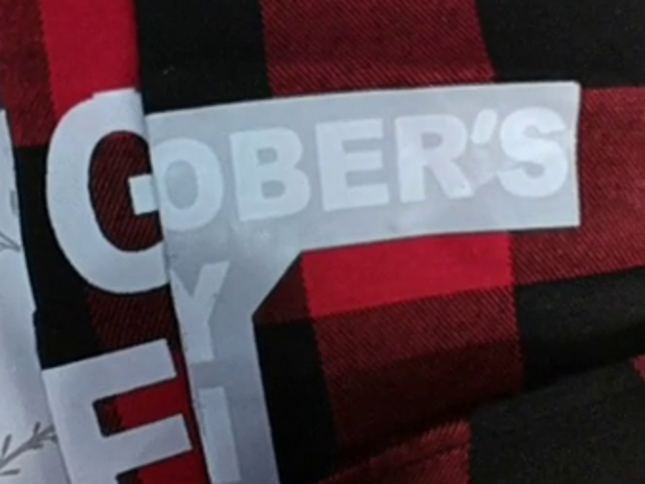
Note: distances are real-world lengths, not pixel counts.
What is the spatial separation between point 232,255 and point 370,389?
0.111ft

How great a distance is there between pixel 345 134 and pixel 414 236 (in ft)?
0.073

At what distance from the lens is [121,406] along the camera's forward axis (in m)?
0.104

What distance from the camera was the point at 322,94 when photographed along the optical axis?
0.362 ft

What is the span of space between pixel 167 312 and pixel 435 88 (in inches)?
2.38

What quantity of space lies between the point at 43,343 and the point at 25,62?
0.048m

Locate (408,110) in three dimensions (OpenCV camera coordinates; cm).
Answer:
(1.5, -2.3, 11.1)

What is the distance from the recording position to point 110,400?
104 mm

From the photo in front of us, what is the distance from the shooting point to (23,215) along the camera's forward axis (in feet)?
0.328

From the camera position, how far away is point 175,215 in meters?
0.111

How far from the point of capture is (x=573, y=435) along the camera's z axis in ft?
0.355

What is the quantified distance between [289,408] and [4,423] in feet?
0.173

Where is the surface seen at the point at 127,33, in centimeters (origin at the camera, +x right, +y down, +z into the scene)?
(-3.5, -3.7, 11.0)

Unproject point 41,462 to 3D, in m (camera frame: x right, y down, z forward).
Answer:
(-0.052, 0.040, 0.108)

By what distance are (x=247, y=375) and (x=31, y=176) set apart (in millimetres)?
50

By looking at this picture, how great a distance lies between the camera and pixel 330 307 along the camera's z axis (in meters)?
0.114

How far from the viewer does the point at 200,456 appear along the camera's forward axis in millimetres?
109

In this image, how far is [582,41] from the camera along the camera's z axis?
10.7 centimetres
